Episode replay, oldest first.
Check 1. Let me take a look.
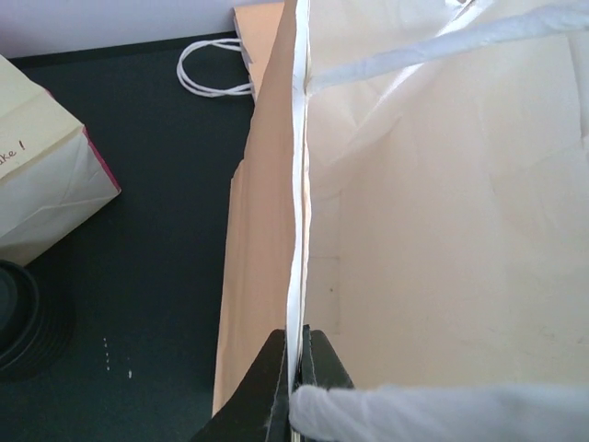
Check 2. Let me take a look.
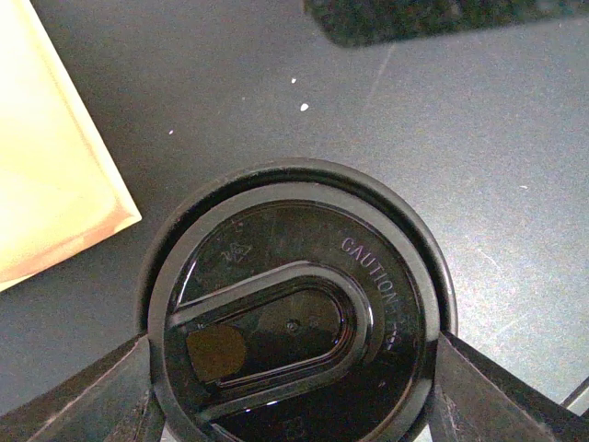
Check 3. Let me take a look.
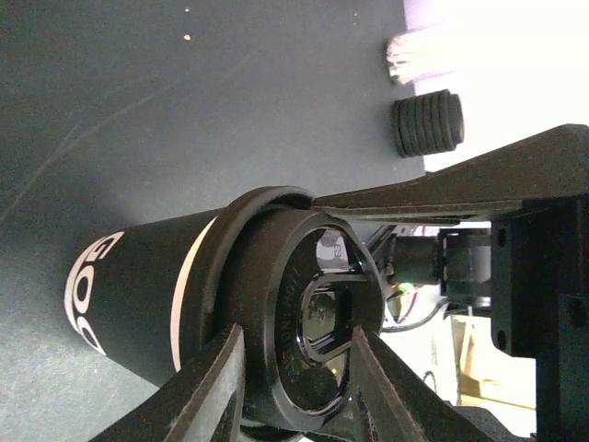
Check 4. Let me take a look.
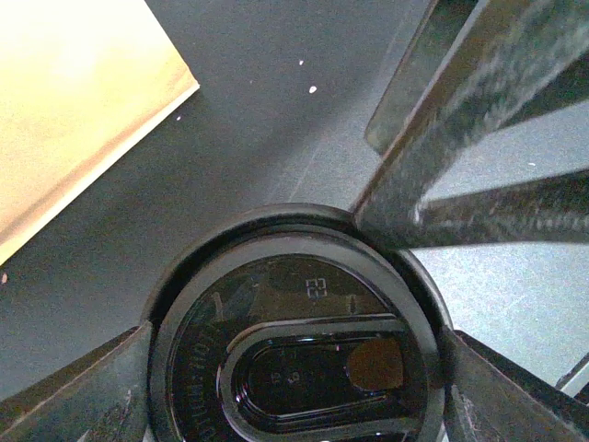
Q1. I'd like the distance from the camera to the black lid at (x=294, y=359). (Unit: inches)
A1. 3.5

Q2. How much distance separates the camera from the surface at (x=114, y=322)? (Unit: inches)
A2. 8.1

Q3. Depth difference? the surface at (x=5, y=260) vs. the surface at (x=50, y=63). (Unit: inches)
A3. 4.0

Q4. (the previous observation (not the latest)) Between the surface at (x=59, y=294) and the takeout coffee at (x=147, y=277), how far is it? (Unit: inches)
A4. 3.0

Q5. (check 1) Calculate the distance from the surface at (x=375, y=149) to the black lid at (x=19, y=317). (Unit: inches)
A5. 11.1

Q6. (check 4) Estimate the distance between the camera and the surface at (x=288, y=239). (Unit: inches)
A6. 3.4

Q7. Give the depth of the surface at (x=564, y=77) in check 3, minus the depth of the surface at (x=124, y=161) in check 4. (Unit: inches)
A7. 13.7

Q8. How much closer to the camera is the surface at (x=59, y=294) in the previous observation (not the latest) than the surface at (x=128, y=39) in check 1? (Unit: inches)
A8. 13.2

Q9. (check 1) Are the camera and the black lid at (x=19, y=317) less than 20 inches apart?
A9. yep

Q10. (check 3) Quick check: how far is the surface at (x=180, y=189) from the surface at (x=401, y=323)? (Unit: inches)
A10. 15.9

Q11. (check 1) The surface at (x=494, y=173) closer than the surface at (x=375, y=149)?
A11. yep

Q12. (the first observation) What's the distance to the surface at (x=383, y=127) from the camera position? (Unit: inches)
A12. 8.0

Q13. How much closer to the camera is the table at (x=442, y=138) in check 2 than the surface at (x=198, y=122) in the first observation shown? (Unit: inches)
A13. 9.5

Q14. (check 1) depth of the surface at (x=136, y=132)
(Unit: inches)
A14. 17.0

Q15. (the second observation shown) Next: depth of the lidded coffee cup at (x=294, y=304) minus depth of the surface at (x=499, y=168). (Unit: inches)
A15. -4.6

